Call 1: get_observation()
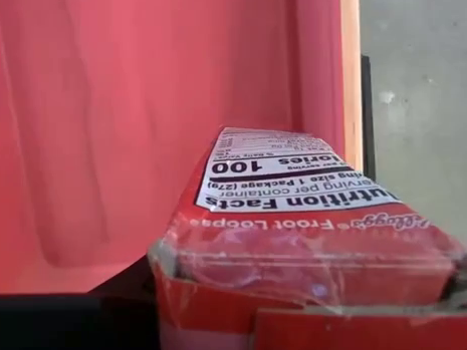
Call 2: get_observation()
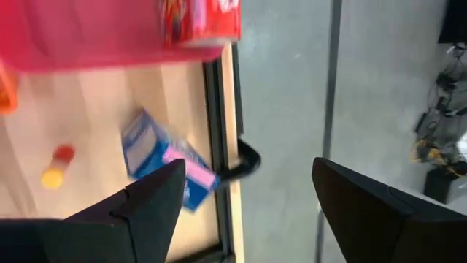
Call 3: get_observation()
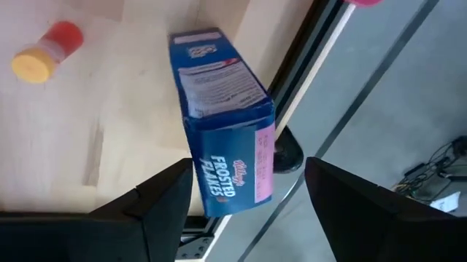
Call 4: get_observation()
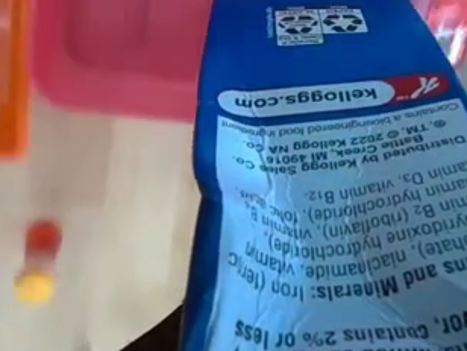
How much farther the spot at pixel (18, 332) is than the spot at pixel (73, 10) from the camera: 4.9 cm.
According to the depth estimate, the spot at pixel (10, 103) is 26.8 cm from the camera.
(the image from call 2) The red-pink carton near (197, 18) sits 16.7 cm from the camera.
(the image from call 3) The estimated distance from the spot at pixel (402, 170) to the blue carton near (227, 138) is 245.9 cm.
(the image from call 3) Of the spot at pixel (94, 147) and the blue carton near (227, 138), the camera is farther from the spot at pixel (94, 147).
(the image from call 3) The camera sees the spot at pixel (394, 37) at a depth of 119.2 cm.
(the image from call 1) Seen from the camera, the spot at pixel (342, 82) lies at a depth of 16.2 cm.
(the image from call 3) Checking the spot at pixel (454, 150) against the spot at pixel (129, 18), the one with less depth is the spot at pixel (129, 18).
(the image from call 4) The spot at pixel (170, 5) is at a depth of 28.8 cm.
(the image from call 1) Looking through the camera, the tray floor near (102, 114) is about 20.0 cm away.
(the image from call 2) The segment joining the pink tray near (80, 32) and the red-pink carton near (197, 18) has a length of 15.5 cm.
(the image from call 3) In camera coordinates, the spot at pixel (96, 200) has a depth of 27.3 cm.
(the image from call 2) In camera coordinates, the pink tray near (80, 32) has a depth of 24.4 cm.
